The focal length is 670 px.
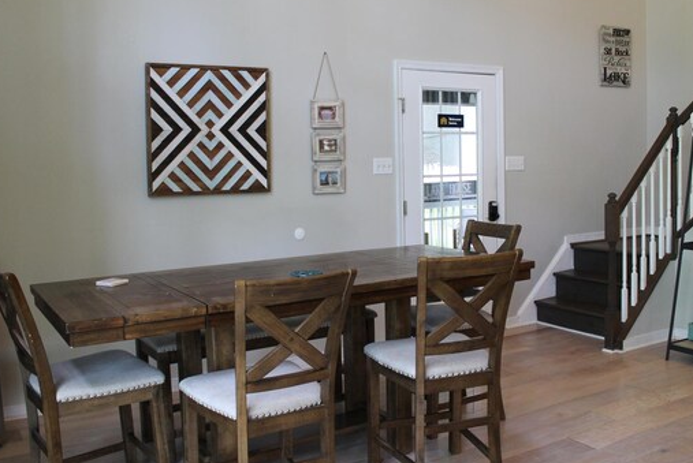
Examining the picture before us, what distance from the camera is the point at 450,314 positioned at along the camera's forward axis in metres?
3.29

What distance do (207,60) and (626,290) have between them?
10.4ft

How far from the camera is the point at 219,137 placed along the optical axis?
13.0 ft

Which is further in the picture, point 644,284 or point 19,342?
point 644,284

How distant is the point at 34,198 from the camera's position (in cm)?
357

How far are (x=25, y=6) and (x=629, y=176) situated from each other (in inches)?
190

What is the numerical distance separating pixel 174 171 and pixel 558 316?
3100mm

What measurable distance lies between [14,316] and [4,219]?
1.28 meters

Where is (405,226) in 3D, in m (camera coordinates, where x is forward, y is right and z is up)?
(4.68, 0.41, 0.04)

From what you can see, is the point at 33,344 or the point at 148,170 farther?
the point at 148,170

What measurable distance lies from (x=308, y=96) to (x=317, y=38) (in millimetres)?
377

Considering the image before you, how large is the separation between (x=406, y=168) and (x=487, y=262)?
2317 mm

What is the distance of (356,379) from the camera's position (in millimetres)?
3255

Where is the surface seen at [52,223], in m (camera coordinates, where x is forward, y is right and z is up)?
(3.62, -1.58, 0.04)

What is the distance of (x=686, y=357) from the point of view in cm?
441

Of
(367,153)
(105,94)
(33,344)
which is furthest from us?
(367,153)

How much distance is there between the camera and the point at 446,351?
2.48 m

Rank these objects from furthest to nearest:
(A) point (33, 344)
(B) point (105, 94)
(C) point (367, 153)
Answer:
(C) point (367, 153) > (B) point (105, 94) > (A) point (33, 344)

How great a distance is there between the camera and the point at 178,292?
2567 millimetres

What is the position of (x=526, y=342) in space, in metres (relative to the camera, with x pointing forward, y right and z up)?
(4.87, 1.31, -0.80)

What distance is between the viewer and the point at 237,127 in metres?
4.00

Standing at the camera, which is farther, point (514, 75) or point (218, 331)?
point (514, 75)

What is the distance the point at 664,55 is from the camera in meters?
5.71
